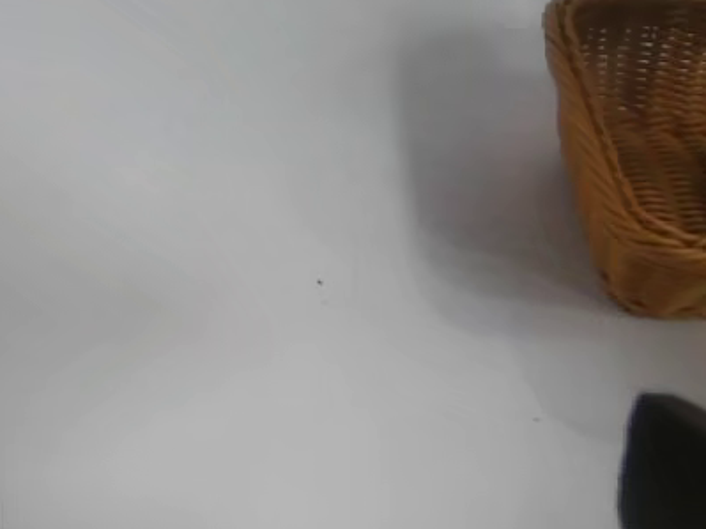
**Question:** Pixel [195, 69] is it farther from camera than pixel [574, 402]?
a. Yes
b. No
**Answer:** a.

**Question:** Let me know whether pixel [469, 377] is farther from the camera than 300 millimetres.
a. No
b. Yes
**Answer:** b.

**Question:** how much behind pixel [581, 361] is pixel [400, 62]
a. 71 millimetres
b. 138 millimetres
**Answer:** b.

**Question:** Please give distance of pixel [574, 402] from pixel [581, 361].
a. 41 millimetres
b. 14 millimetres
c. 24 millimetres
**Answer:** c.

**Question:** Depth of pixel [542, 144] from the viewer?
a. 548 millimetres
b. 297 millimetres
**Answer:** a.

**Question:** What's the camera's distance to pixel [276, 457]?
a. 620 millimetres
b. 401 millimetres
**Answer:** b.

